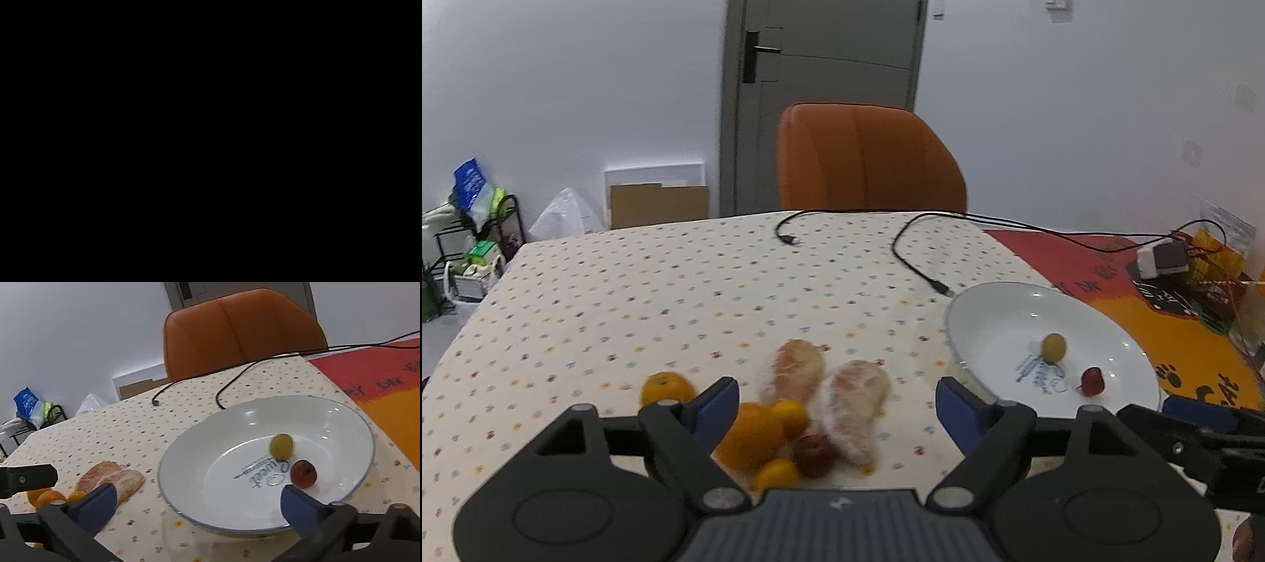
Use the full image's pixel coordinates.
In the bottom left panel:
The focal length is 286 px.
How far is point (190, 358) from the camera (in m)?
0.693
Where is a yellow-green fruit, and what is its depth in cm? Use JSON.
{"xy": [281, 444], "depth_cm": 27.9}
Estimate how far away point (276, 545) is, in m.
0.200
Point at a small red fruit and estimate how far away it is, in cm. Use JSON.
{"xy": [303, 473], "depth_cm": 23.2}
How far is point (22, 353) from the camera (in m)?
1.776
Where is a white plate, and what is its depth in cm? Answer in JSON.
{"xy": [189, 464], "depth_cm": 30.2}
